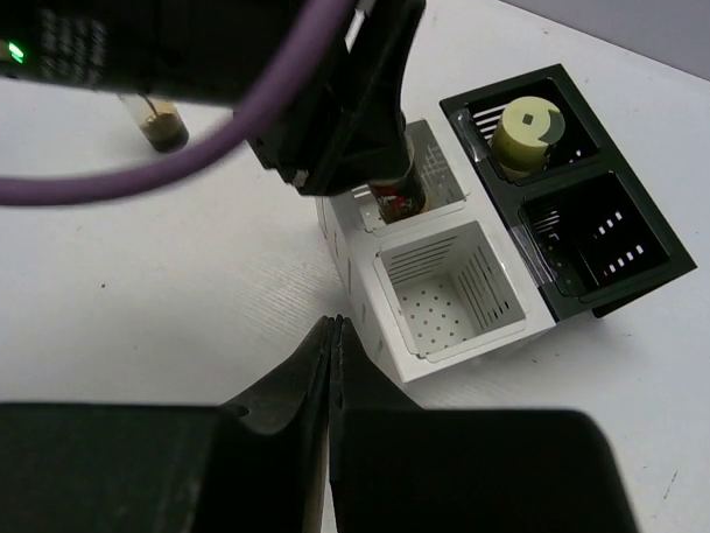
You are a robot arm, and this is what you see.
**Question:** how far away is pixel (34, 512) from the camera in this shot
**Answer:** About 2.9 cm.

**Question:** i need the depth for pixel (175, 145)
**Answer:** About 48.9 cm.

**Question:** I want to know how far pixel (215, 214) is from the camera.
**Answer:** About 46.6 cm.

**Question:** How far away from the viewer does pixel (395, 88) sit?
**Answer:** About 20.9 cm.

